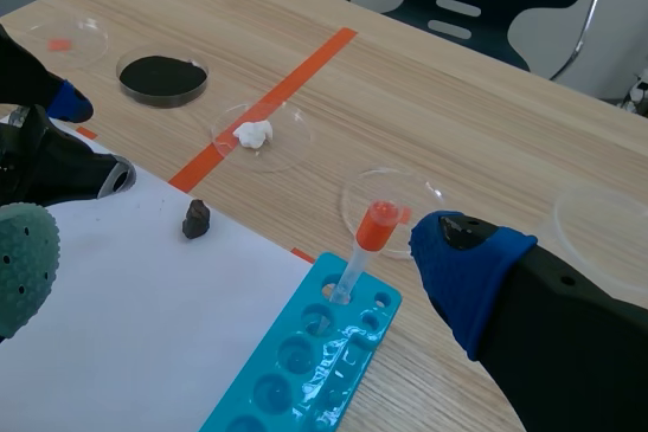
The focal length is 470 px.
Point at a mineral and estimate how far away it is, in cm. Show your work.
Pixel: (197, 220)
Opposite edges: (190, 239), (203, 204)
Size in the image = sqrt((203 - 190)**2 + (239 - 204)**2) = 37 px
True size ~ 2.8 cm
Distance from the camera = focal length * true size / size in the image = 470 * 2.8 / 37 = 35.6 cm
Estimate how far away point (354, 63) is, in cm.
51.7
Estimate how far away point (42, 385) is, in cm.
27.3
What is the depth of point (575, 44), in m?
1.21
